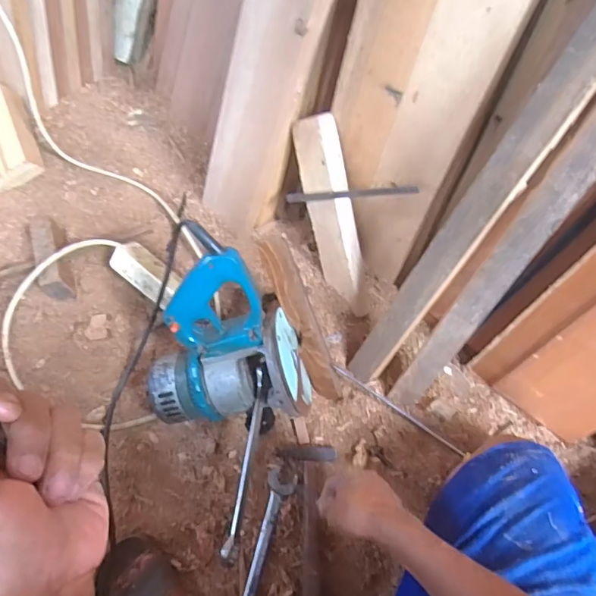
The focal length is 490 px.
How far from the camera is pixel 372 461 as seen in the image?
0.77 m

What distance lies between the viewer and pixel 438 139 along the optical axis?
67.4cm

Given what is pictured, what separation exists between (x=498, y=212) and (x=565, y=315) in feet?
0.55

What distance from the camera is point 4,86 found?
0.96 metres

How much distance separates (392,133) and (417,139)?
4.0 cm

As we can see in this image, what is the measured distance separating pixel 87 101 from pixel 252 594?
1.01 m

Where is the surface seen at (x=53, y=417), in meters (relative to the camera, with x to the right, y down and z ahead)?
(-0.140, 0.068, 0.281)

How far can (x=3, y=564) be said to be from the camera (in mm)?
223

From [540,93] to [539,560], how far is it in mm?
485

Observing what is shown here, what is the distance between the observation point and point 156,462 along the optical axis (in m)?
0.78

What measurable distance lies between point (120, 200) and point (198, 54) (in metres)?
0.33

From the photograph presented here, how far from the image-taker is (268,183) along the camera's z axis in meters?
0.84

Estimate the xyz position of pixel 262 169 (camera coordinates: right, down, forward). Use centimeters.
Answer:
(-5.7, -20.9, 79.8)

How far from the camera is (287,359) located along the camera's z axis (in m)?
0.67

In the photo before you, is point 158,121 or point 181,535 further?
point 158,121

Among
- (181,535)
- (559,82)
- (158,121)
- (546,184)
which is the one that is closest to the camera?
(559,82)

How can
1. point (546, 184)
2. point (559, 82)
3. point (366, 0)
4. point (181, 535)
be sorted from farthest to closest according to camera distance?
point (181, 535), point (366, 0), point (546, 184), point (559, 82)

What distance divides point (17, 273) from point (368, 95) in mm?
663

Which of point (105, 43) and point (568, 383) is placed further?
point (105, 43)

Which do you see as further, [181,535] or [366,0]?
[181,535]

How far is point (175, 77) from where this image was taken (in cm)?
104.8

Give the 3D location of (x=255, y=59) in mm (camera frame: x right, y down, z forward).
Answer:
(-58, -329, 679)

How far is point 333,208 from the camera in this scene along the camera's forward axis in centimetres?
78.0
